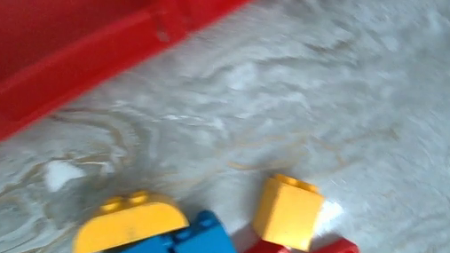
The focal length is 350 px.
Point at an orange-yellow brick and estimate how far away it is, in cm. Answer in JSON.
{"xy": [122, 222], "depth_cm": 19.7}
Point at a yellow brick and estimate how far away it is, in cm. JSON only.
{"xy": [291, 202], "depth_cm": 22.4}
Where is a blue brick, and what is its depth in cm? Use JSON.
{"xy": [205, 250], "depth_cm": 21.0}
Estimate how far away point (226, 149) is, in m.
0.243
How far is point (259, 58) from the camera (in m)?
0.246
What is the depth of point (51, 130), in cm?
21.3
